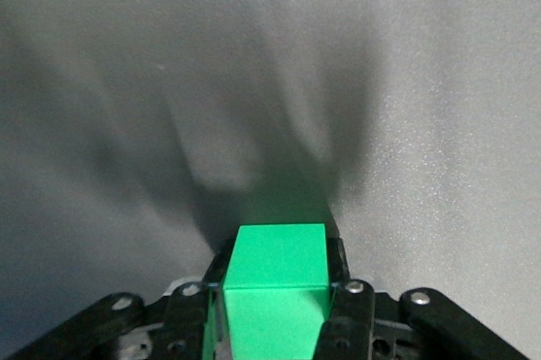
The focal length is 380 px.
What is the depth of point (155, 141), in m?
0.139
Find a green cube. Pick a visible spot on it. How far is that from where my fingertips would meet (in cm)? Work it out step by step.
Where the fingertips would meet: at (283, 276), depth ≈ 16.4 cm
Green cube: at (277, 282), depth ≈ 12.3 cm
Ahead = object depth − fingertip depth = 12.3 − 16.4 = -4.1 cm
Right of the fingertips ≈ 0.1 cm
Down from the fingertips ≈ -1.4 cm
Total distance = √(ahead² + right² + down²) = √((-4.1)² + 0.1² + (-1.4)²) = 4.3 cm
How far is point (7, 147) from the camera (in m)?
0.140
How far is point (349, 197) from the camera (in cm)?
15.0
